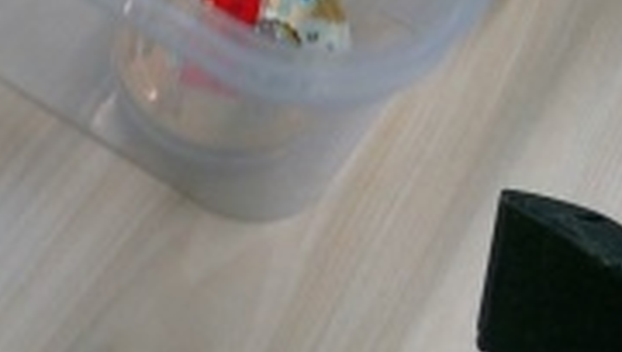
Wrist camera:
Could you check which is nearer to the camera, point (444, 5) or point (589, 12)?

point (444, 5)

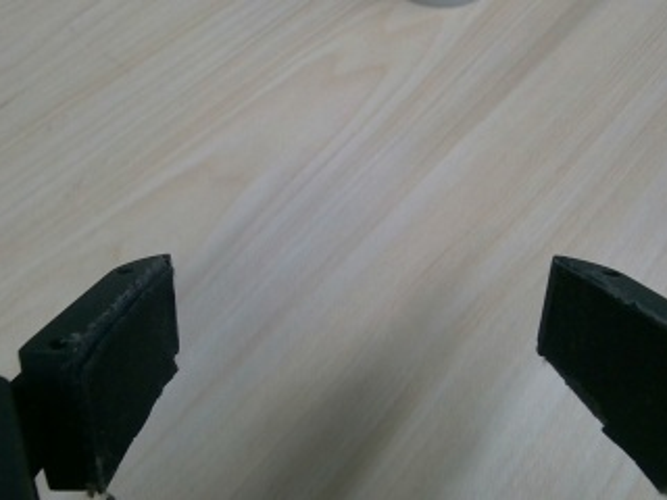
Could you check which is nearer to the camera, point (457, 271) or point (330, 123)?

point (457, 271)

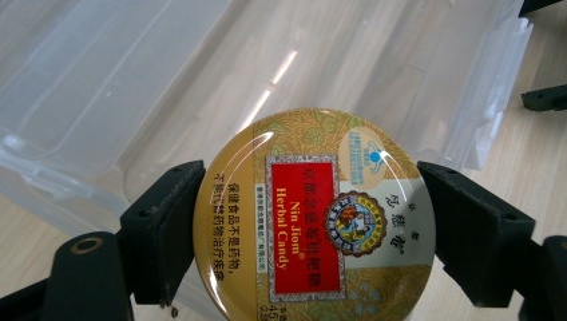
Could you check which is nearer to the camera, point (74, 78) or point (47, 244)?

point (47, 244)

